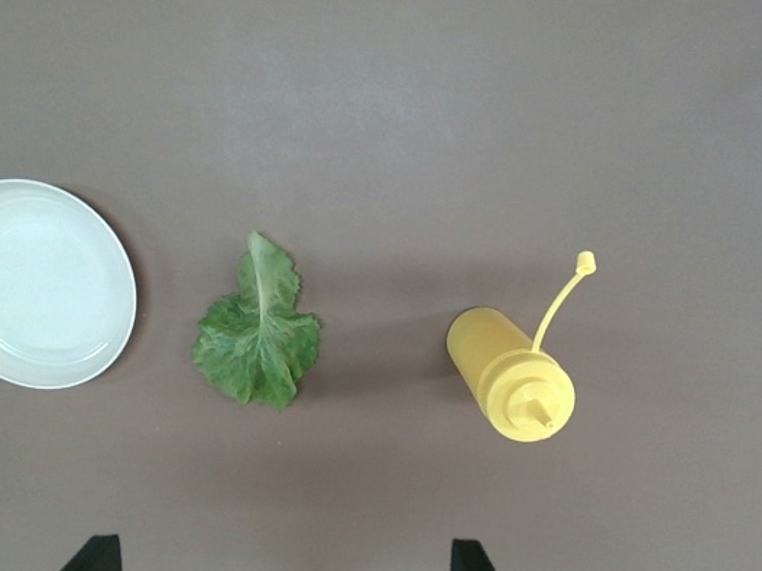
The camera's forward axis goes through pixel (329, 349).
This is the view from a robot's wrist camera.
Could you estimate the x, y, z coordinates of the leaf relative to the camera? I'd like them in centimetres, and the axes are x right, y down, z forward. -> -6.9, -0.3, 53.7
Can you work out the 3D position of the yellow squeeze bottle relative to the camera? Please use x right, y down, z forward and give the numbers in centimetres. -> 10.6, 2.3, 30.7
